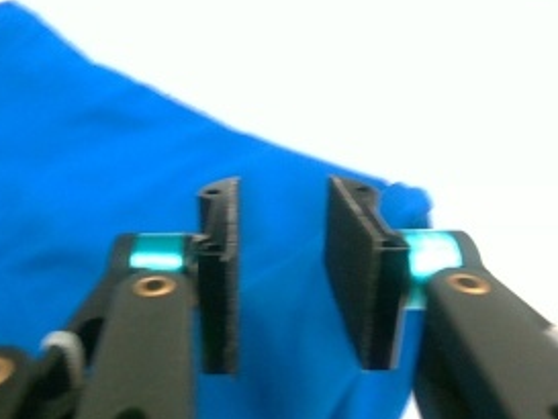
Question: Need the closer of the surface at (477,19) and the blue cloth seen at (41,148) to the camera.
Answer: blue cloth seen at (41,148)

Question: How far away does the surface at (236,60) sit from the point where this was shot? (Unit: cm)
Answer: 29.0

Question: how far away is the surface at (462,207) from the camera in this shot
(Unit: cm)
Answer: 22.1

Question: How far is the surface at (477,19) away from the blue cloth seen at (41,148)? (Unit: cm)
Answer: 33.1

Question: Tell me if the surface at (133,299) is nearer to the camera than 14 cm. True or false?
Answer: True.

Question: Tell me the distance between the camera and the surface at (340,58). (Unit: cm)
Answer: 30.3

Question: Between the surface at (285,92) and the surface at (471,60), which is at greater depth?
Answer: surface at (471,60)

